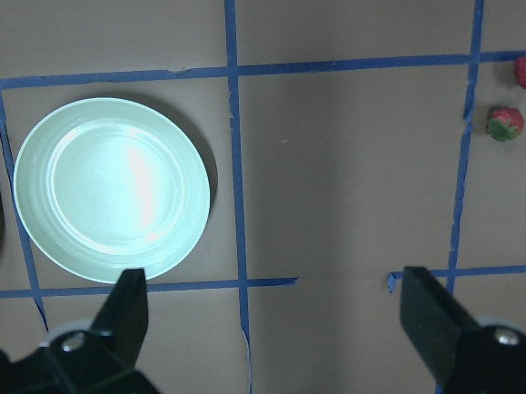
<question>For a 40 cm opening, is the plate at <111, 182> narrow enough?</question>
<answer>Yes</answer>
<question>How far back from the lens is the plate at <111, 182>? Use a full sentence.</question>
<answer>From the lens, the plate at <111, 182> is about 17.4 in away.</answer>
